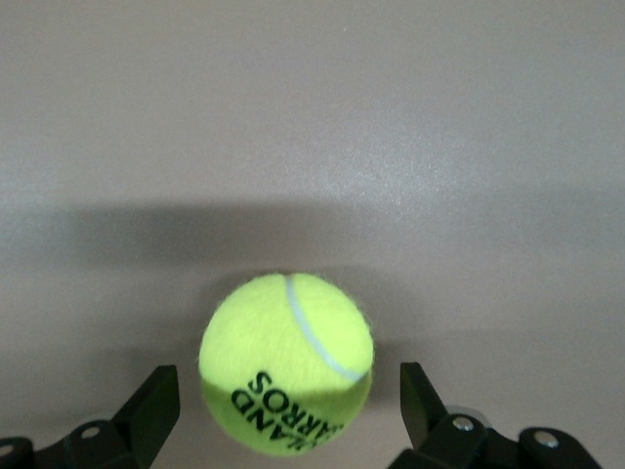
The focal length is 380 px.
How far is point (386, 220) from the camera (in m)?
0.181
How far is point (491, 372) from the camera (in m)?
0.187
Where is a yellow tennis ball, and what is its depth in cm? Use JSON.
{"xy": [287, 347], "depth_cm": 13.0}
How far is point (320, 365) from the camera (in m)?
0.130
